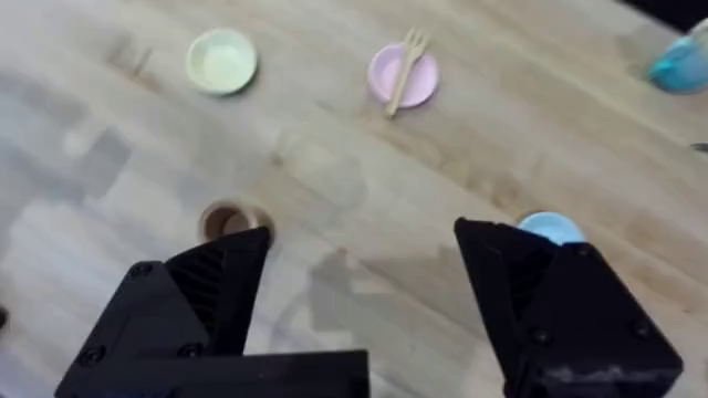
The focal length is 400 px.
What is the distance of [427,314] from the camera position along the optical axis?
43.7 cm

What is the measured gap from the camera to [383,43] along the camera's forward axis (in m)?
0.487

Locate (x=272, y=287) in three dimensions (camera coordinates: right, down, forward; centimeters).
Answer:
(-9.3, 10.3, 43.7)

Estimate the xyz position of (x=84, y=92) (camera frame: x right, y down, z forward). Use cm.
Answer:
(-31.6, -11.7, 46.6)

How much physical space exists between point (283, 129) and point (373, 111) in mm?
106

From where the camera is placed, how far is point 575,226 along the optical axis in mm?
457

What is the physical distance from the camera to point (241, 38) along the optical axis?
18.59 inches

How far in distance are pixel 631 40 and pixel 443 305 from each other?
15.82 inches

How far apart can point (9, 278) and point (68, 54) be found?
0.849 ft

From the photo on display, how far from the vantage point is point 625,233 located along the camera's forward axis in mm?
458

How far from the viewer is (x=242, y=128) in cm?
46.5

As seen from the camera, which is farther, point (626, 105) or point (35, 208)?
point (626, 105)

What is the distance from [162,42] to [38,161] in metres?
0.193

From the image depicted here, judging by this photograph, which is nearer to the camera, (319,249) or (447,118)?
(319,249)

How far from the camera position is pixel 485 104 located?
18.85 inches

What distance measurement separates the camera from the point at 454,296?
1.445 ft

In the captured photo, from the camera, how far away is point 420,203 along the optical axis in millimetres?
456

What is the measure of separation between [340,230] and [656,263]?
35.7 centimetres

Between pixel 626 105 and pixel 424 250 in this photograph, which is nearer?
pixel 424 250

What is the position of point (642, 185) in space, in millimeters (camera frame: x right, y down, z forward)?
(329, -9, 469)

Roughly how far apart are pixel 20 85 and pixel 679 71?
2.447ft
